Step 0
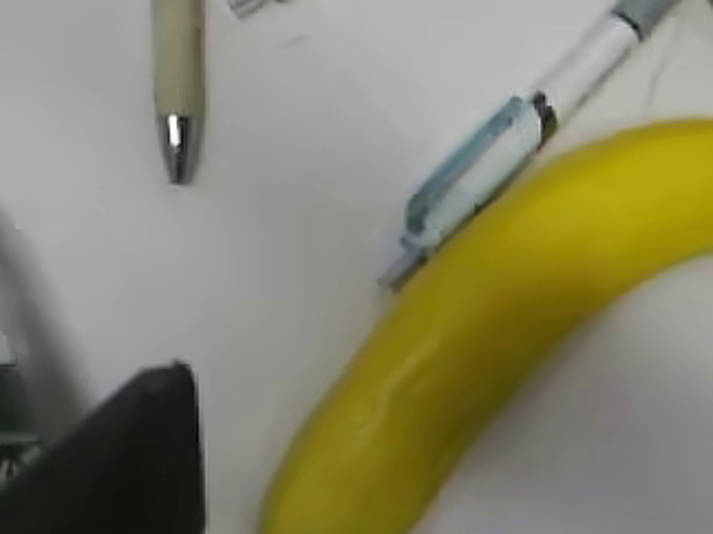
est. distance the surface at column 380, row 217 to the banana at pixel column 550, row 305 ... 0.05 meters
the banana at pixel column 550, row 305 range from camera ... 0.25 meters
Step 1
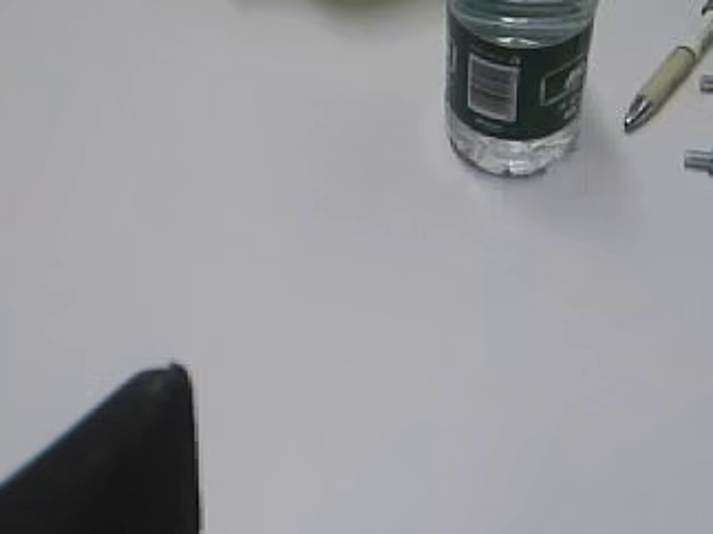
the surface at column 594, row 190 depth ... 0.45 meters
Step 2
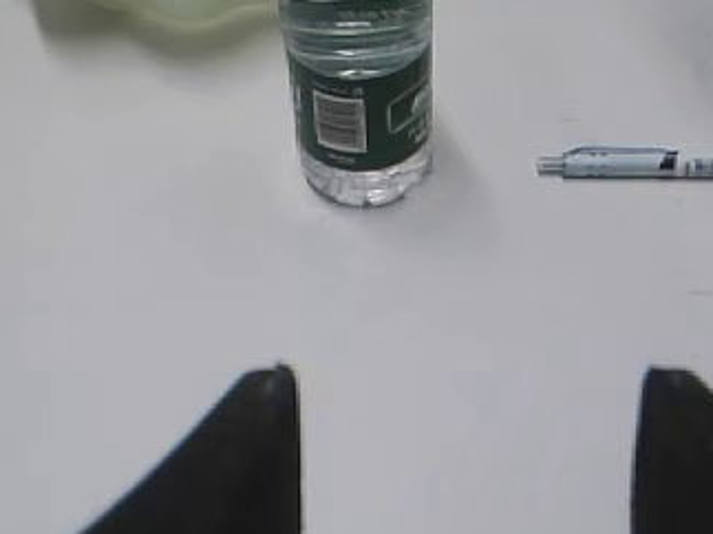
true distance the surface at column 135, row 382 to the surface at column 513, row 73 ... 0.23 meters
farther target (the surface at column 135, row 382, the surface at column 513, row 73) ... The surface at column 513, row 73
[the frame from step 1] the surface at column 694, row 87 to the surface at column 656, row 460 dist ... 0.19 meters
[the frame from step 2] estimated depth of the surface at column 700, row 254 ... 0.44 meters
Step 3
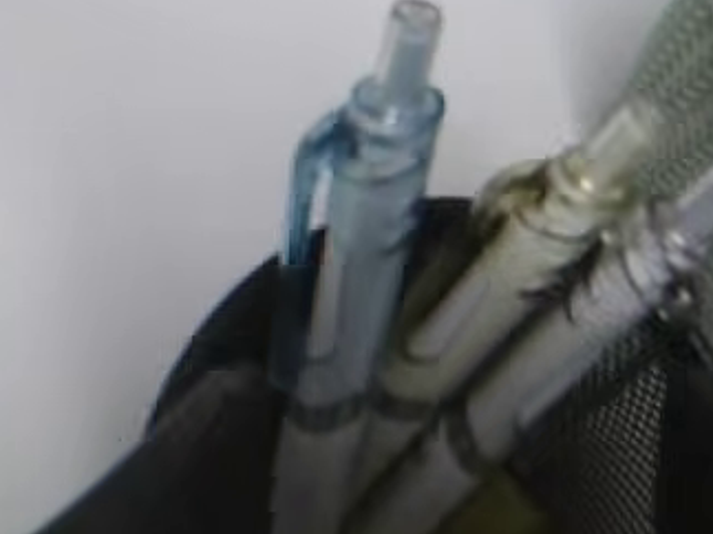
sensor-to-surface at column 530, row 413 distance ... 0.16 meters
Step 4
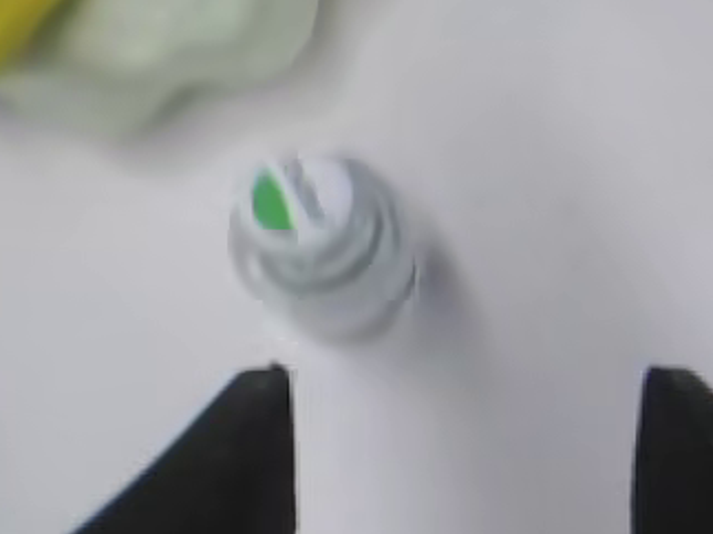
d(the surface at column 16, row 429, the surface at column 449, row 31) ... 0.24 meters
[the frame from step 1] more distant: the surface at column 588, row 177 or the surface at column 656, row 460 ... The surface at column 588, row 177
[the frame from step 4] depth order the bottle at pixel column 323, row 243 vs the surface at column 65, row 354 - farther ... The surface at column 65, row 354
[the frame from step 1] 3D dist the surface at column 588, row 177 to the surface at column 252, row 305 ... 0.15 meters
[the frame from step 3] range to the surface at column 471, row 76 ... 0.27 meters
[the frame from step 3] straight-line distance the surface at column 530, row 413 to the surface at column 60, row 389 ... 0.11 meters
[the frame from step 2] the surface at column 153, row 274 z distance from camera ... 0.45 meters
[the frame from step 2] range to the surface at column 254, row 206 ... 0.47 meters
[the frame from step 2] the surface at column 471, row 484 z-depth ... 0.39 meters
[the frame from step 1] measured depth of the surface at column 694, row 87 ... 0.48 meters
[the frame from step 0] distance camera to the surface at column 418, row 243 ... 0.27 meters
